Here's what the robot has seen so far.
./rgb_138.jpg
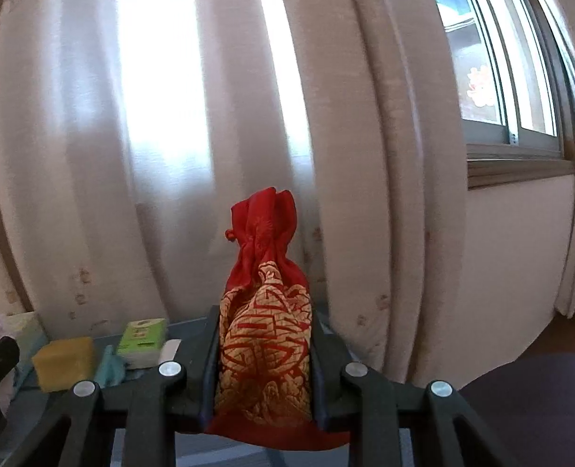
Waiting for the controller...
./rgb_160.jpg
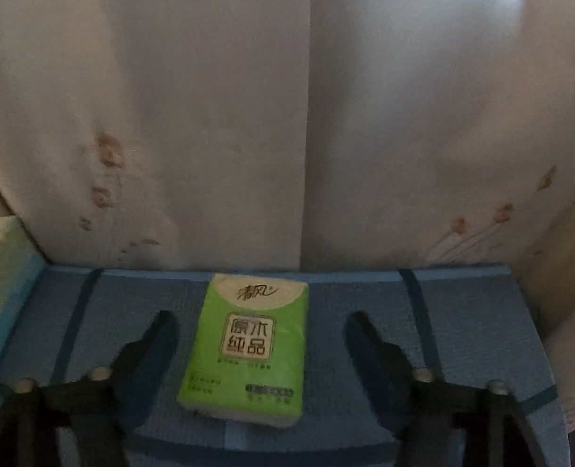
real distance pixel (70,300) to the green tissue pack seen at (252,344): 0.125 meters
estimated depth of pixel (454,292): 0.163 meters
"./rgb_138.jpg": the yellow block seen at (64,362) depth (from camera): 0.184 meters
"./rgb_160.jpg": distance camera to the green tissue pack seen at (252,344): 0.111 meters
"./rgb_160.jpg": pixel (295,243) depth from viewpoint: 0.154 meters
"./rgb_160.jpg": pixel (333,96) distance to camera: 0.097 meters
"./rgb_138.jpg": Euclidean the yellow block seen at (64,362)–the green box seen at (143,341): 0.090 meters
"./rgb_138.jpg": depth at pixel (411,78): 0.277 meters
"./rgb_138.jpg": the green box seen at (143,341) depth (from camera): 0.257 meters
